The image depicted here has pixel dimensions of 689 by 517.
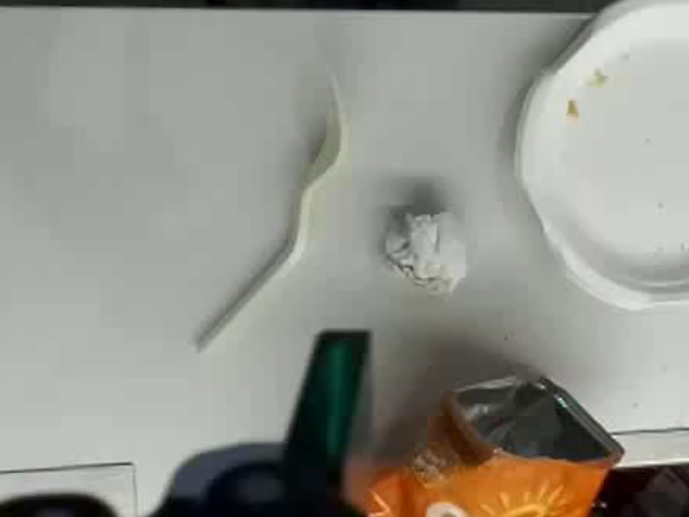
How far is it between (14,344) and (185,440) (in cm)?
8.5

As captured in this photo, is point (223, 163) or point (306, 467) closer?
point (306, 467)

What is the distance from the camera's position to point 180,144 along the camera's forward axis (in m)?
0.515

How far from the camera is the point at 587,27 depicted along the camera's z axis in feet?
1.725

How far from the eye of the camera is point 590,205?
539 millimetres

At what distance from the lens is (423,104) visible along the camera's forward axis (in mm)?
523

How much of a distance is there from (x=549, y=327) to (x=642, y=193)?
0.078 meters

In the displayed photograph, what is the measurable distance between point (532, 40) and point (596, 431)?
7.06 inches

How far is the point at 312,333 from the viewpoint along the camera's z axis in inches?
21.06

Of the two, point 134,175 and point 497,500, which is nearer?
point 497,500

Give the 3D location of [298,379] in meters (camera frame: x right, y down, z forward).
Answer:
(-0.020, 0.056, 0.538)

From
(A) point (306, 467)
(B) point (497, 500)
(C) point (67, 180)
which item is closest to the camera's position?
(A) point (306, 467)

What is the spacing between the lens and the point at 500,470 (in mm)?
455

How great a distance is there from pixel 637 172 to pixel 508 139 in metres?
0.065

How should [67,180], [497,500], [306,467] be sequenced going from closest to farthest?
[306,467] < [497,500] < [67,180]

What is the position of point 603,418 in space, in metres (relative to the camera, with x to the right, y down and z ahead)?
(0.127, 0.079, 0.558)

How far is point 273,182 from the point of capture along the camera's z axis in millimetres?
521

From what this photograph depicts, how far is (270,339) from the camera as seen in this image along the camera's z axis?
533mm

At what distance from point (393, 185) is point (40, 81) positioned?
15.7 centimetres

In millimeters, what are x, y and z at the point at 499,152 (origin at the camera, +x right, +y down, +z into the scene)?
(72, -49, 530)

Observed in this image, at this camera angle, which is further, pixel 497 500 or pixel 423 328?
pixel 423 328

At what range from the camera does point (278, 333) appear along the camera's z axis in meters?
0.533
